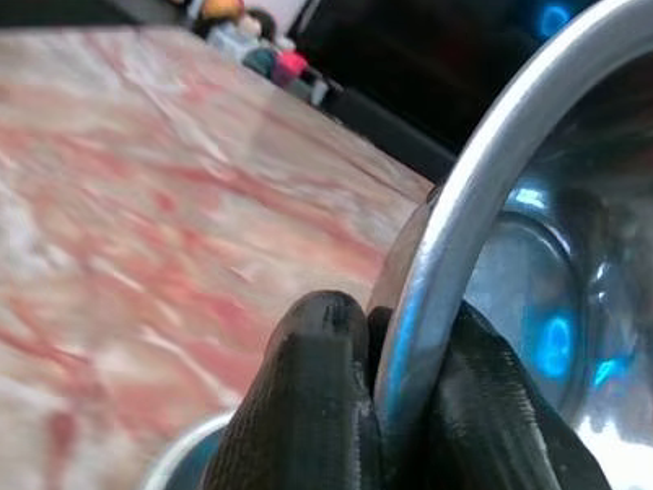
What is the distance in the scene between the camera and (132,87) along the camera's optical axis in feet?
2.276

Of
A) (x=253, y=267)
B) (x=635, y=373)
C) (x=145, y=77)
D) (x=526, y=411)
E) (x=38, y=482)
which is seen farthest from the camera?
(x=145, y=77)

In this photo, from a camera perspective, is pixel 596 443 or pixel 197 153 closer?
pixel 596 443

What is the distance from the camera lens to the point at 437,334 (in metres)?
0.071

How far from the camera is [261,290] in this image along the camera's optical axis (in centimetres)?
48.3

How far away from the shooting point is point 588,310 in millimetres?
156

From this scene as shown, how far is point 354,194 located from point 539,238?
61.8cm

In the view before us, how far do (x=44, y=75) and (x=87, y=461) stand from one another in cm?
43.3

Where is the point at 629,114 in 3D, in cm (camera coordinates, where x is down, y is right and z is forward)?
(-2.4, 5.5, 12.1)

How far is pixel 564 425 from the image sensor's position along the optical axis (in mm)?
64

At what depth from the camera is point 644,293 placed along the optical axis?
0.153m

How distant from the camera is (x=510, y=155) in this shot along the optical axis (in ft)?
0.246

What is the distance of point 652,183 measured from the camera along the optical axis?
0.139 m

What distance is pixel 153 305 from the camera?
15.89 inches

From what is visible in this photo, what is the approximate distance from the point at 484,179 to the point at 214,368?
0.330 m

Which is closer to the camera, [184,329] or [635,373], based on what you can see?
[635,373]

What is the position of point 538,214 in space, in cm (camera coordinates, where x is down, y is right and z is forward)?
(-0.7, 4.6, 14.6)

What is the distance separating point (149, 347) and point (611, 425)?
0.270 metres

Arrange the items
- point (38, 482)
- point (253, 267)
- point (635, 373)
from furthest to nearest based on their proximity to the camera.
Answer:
point (253, 267) > point (38, 482) > point (635, 373)

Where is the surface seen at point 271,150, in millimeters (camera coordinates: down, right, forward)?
(-104, -61, 743)

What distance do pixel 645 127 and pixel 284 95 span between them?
0.871m

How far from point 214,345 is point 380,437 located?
344 millimetres

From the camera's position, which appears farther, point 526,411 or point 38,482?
point 38,482
